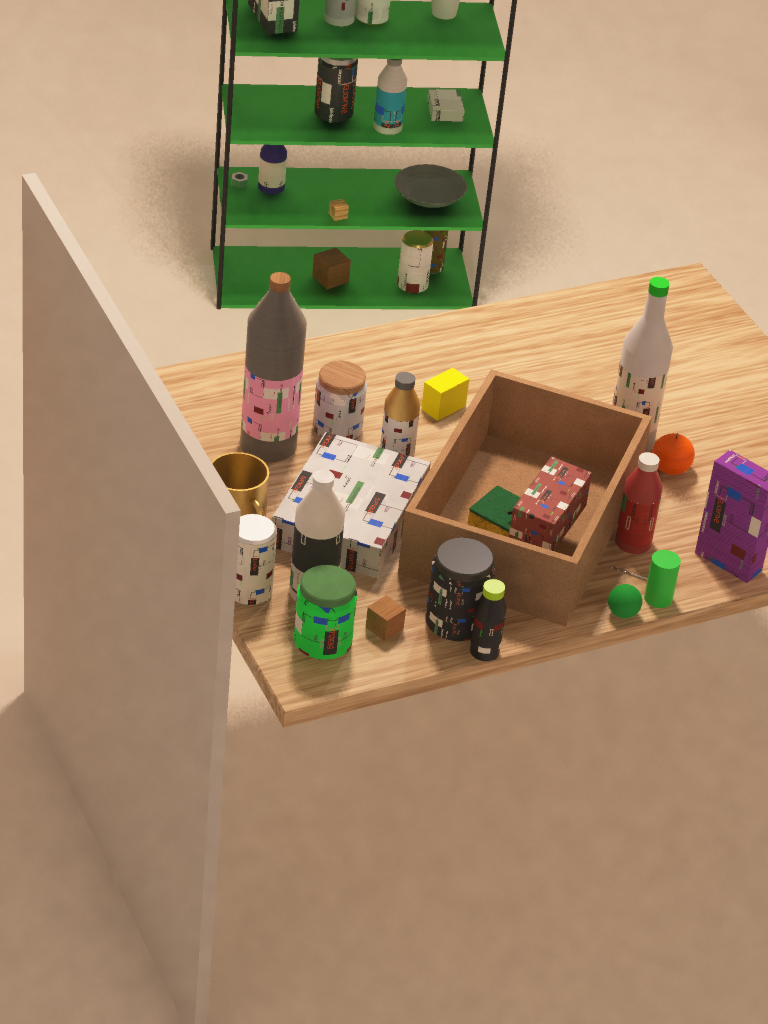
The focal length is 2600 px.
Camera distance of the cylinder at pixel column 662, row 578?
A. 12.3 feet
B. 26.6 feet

A

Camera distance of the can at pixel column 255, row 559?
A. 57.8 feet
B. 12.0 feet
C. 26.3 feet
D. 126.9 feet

B

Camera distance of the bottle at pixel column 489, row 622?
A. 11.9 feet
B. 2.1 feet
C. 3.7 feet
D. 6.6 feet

A

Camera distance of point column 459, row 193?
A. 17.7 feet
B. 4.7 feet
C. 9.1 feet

A

